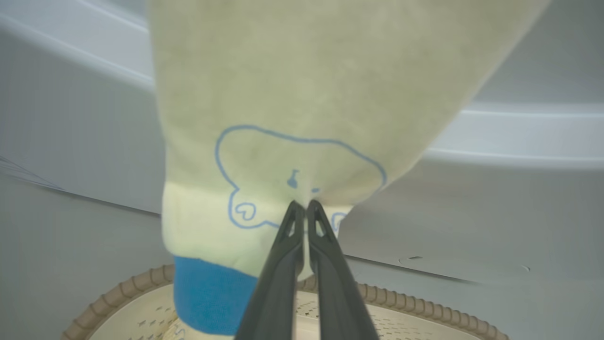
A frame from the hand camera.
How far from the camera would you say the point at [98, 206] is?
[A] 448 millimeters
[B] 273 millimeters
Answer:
[B]
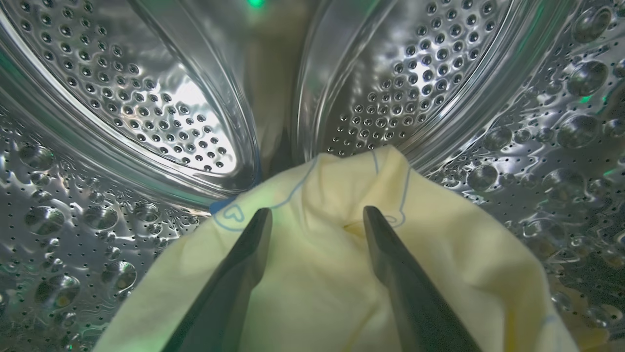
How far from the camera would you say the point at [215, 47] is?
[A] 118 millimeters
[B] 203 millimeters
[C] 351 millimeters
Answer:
[B]
